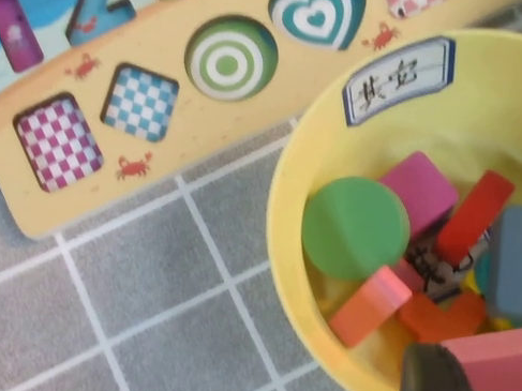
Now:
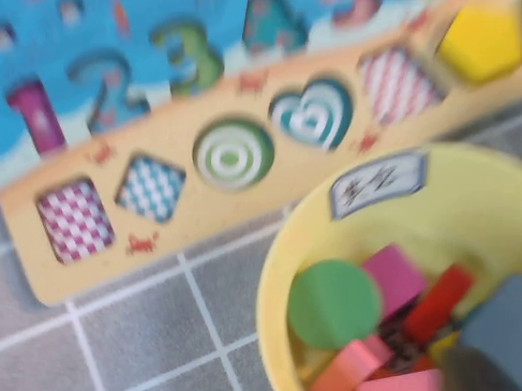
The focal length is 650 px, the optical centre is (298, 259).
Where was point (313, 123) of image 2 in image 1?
[320, 20]
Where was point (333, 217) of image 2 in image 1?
[349, 124]
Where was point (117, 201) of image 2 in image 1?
[103, 120]
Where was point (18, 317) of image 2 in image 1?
[3, 253]
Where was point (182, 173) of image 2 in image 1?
[175, 84]
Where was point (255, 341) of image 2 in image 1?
[267, 270]
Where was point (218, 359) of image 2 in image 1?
[226, 292]
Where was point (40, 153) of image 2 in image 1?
[15, 70]
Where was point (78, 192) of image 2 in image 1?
[60, 111]
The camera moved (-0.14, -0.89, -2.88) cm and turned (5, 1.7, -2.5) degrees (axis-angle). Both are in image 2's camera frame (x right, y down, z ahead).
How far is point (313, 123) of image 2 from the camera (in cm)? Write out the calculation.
Match in image 1: (320, 20)
Lens distortion: small
Without the rotation = (320, 20) rotated by (-5, -1.7, 2.5) degrees = (309, 83)
Shift in y = 83 - 123 = -40 px
Pixels from centre = 83 - 259 = -176 px
Depth = (focal length × move down - pixels from centre × move ahead) / shift = (650 × (-0.89) - (-176) × (-2.88)) / (-40) = (-578.5 - 506.88) / (-40) = -1085.38 / (-40) = 27.1 cm
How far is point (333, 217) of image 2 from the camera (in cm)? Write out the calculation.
Match in image 1: (349, 124)
Lens distortion: small
Without the rotation = (349, 124) rotated by (-5, -1.7, 2.5) degrees = (334, 184)
Shift in y = 184 - 217 = -33 px
Pixels from centre = 184 - 259 = -75 px
Depth = (focal length × move down - pixels from centre × move ahead) / shift = (650 × (-0.89) - (-75) × (-2.88)) / (-33) = (-578.5 - 216) / (-33) = -794.5 / (-33) = 24.1 cm
